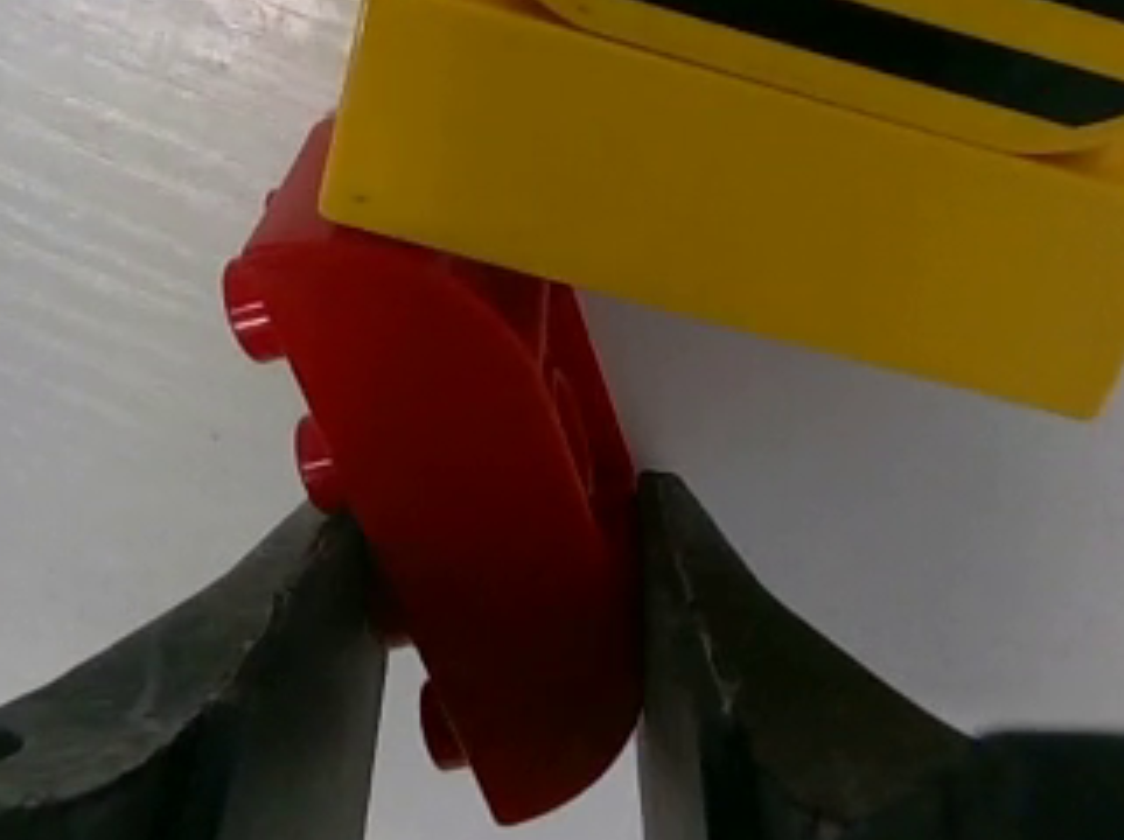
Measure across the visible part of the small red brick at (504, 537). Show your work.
True size ≈ 6.6 cm
Opposite edges: (319, 126), (607, 764)
Size in pixels = sqrt((607 - 319)^2 + (764 - 126)^2) = 700 px
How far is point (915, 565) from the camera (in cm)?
15.5
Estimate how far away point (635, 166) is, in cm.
10.1
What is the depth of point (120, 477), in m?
0.15
